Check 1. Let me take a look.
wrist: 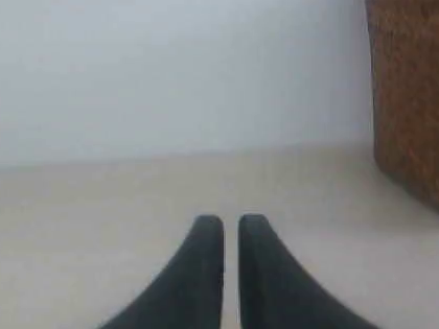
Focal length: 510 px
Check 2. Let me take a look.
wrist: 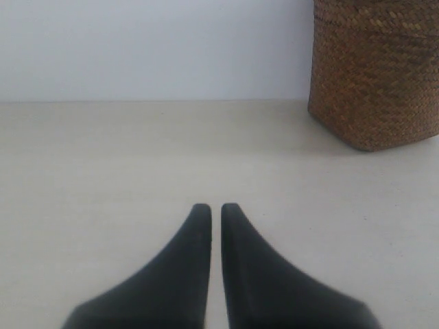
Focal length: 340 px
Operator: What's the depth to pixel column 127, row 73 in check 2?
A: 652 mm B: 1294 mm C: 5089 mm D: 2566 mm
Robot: A: 652 mm
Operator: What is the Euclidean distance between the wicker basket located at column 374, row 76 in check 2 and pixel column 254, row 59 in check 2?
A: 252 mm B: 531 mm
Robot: A: 252 mm
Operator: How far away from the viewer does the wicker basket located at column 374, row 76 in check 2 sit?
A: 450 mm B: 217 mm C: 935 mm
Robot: A: 450 mm
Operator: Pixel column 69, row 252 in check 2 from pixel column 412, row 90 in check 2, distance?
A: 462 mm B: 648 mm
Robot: A: 462 mm
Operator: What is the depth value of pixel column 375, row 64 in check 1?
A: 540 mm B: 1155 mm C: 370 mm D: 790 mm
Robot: A: 540 mm
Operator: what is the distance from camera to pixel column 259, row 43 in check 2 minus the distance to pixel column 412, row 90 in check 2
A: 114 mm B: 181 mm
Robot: B: 181 mm
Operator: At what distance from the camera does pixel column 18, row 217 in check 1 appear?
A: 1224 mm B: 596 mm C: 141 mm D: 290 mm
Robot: B: 596 mm
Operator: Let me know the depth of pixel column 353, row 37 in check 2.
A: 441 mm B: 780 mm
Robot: A: 441 mm
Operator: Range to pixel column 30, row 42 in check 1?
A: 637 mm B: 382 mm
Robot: A: 637 mm
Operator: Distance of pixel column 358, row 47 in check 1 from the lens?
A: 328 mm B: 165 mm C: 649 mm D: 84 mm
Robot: C: 649 mm
